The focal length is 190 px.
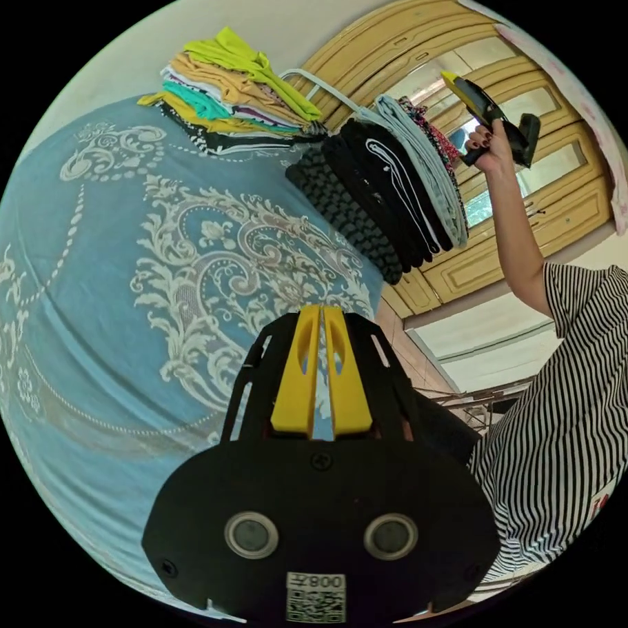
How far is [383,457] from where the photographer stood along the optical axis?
0.046 m

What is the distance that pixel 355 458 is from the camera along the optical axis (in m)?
0.047

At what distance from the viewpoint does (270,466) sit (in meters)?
0.045

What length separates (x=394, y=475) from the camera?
4.1cm

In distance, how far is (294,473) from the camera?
0.143ft

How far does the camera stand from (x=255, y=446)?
0.165 ft

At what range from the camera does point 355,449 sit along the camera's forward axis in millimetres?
49

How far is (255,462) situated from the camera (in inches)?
1.82

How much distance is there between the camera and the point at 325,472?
0.044 m
